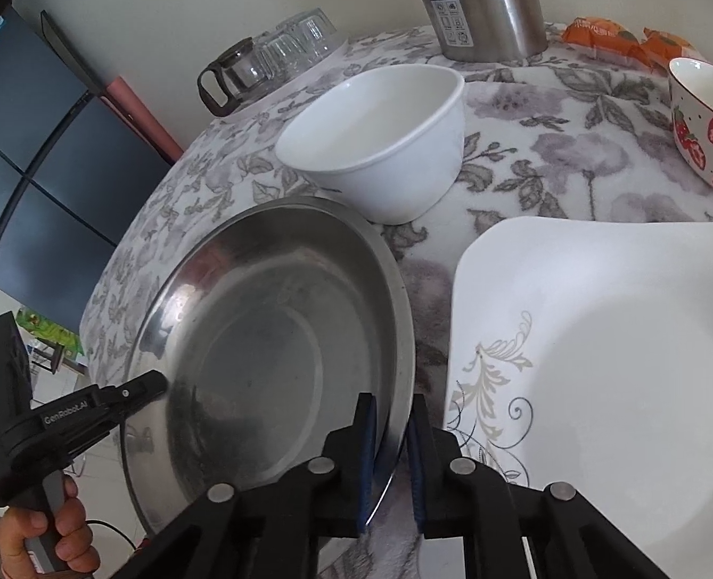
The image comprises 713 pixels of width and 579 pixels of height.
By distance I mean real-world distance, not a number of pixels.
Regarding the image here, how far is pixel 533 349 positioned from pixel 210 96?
591 mm

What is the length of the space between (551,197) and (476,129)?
3.50 inches

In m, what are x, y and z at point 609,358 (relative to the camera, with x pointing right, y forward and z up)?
(0.105, 0.104, -0.027)

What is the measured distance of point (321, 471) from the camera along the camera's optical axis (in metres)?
0.074

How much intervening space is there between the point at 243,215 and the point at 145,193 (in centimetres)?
133.6

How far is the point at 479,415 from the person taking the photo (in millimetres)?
111

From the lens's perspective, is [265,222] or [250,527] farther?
[265,222]

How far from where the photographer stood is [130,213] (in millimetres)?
1139

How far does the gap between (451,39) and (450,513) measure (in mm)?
391

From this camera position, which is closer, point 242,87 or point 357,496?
point 357,496

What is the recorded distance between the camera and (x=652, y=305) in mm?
102

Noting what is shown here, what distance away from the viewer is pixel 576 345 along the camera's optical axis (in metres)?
0.114

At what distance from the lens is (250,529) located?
0.061 m

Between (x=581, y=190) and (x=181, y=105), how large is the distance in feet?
4.382

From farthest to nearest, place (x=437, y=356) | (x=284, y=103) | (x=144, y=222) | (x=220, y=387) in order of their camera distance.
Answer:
(x=144, y=222)
(x=284, y=103)
(x=220, y=387)
(x=437, y=356)

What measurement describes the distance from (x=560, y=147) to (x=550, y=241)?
0.348ft

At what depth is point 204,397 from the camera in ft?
0.662

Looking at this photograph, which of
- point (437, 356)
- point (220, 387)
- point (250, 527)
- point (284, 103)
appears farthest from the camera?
point (284, 103)

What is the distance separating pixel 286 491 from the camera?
0.066 meters

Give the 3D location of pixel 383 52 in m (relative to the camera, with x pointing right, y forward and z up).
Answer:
(0.029, 0.379, 0.343)

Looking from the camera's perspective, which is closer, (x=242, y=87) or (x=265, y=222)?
(x=265, y=222)

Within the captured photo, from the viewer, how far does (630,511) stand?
0.069 metres

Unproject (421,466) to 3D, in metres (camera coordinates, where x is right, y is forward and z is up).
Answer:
(0.017, 0.077, -0.047)
